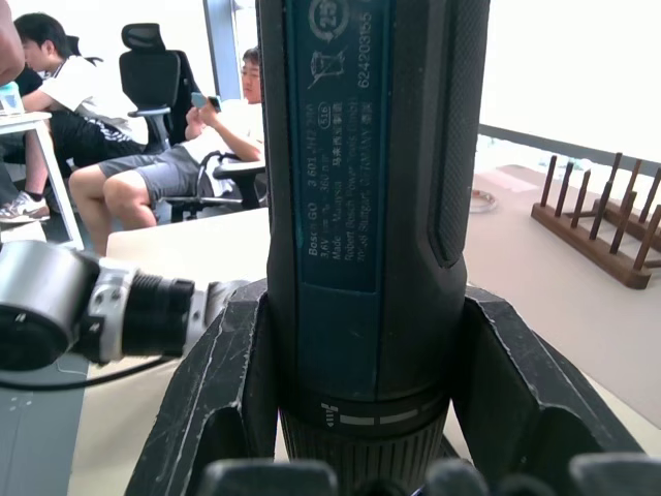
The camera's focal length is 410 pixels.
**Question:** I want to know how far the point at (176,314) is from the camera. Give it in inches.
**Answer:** Roughly 11.2 inches

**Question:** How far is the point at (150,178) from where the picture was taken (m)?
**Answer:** Roughly 1.522 meters

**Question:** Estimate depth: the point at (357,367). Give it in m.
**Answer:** Roughly 0.070 meters

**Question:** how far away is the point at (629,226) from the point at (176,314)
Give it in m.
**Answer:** Roughly 0.589 meters

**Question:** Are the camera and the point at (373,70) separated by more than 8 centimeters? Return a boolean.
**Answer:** False

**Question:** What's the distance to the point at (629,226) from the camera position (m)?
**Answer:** Roughly 0.555 meters

